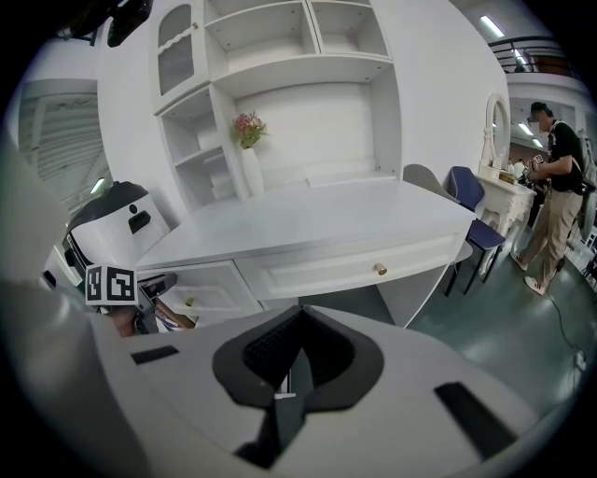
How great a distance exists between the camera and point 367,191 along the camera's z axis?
0.428 meters

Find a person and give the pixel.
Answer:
(560,177)

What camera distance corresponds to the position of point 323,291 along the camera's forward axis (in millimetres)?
318

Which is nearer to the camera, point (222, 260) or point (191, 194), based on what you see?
point (222, 260)

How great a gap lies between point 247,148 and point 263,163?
17.7cm

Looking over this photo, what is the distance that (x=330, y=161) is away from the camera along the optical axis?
0.697 meters

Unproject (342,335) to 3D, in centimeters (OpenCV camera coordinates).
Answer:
(2.1, 5.1, 6.4)

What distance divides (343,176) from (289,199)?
317mm

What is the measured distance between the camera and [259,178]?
59.8 centimetres

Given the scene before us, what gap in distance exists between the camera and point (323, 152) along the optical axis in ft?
2.226

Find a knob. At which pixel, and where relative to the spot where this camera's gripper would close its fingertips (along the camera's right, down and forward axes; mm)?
(380,268), offset (166, 10, 162)

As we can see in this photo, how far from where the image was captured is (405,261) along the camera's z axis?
0.285 meters

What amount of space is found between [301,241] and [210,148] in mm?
529

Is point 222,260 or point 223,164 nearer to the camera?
point 222,260

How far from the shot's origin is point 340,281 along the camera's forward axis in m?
0.306

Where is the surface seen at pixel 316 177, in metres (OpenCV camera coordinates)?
(0.069, -0.304, 0.685)

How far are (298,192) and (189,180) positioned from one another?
537mm

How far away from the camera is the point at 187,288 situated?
0.297 meters

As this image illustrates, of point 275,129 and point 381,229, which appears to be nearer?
point 381,229
